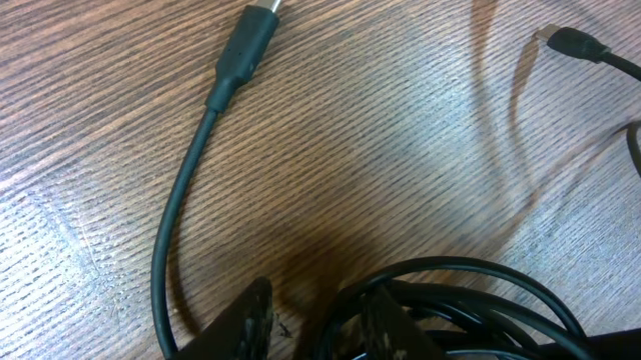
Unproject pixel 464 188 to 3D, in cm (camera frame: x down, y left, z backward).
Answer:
(0.3, -5.8, -13.2)

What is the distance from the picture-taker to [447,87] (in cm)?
13.0

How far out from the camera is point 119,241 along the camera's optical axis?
96 mm

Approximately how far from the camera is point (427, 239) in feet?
0.41

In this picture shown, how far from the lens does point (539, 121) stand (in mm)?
144

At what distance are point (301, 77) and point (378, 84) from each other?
2.9cm

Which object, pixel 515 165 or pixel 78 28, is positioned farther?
pixel 515 165

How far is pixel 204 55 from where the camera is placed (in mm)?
104

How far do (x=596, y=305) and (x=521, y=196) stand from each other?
0.07 meters

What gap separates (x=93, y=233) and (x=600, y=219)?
209mm

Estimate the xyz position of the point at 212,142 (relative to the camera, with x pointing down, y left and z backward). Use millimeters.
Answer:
(-12, 35, -104)

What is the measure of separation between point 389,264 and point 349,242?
19 mm

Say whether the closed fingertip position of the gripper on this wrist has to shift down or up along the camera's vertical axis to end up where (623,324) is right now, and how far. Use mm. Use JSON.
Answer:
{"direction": "down", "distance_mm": 37}

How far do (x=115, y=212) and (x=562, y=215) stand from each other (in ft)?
0.59

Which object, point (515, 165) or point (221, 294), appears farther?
point (515, 165)

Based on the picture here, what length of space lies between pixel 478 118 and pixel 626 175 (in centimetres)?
9.3

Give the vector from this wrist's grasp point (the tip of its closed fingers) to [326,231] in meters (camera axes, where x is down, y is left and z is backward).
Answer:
(-0.016, -0.003, -0.019)

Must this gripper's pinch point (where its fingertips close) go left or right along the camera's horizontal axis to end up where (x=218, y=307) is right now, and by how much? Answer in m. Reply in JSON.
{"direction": "left", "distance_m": 0.032}

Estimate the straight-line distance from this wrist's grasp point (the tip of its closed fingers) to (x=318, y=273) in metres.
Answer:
0.02

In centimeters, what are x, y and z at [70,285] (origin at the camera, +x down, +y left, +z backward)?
(3.0, 7.2, -9.2)

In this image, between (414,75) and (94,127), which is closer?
(94,127)

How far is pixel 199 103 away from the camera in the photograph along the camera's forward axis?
103 millimetres

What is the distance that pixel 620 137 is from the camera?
15.9 centimetres

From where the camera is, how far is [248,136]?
0.11 m

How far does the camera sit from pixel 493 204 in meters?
0.14
